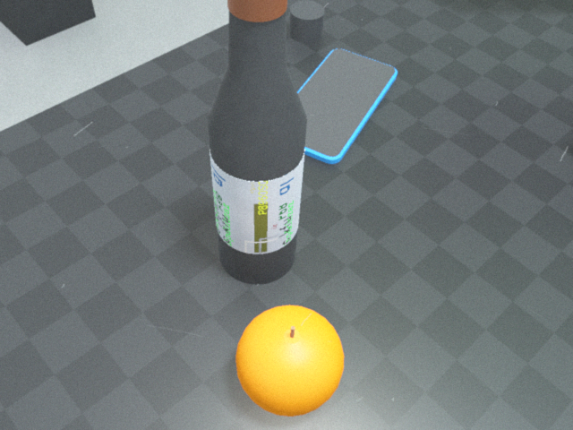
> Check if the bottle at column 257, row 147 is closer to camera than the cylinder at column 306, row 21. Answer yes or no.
yes
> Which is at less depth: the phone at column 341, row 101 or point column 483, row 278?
point column 483, row 278
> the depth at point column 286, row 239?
approximately 0.41 m
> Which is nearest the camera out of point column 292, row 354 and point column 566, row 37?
point column 292, row 354
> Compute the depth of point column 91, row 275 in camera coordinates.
approximately 0.44 m
